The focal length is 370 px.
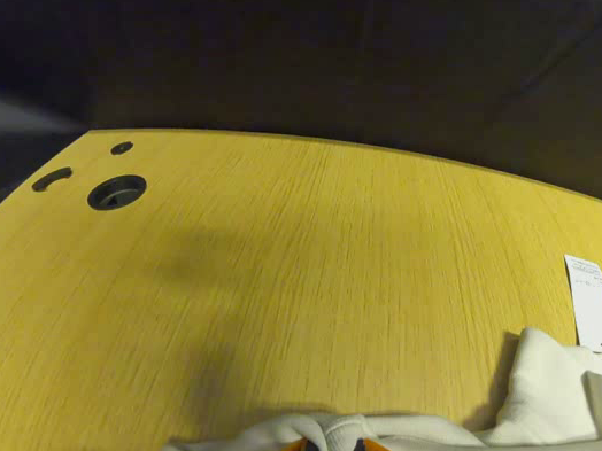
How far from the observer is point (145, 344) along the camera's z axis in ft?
0.624

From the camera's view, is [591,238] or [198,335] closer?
[198,335]

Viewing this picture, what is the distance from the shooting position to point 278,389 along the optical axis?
16.8 cm

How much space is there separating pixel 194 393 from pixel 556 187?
1.365 feet

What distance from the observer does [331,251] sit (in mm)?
254

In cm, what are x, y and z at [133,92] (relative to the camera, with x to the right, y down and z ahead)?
(-17.4, -16.3, 33.4)

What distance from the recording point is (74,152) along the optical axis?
37.2 cm

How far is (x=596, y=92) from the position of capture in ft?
0.776

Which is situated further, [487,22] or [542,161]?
[542,161]

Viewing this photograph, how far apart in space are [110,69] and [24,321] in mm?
272

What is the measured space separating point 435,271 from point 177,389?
186mm

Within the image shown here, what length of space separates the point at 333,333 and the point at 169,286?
111 mm

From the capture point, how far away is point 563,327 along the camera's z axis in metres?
0.198

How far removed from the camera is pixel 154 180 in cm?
32.2

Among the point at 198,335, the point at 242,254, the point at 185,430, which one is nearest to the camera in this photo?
the point at 185,430

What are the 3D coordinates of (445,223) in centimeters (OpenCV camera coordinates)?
(11.7, -0.5, 28.5)

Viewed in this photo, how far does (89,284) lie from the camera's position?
0.225m

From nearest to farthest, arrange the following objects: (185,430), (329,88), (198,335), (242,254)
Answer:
(185,430) → (198,335) → (242,254) → (329,88)

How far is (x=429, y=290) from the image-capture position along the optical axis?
22.5 cm

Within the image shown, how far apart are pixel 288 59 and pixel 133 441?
0.325m

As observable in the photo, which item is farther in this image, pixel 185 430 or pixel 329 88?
pixel 329 88

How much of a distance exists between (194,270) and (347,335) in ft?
0.369

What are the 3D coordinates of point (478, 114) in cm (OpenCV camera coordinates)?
(15.8, -12.4, 30.0)
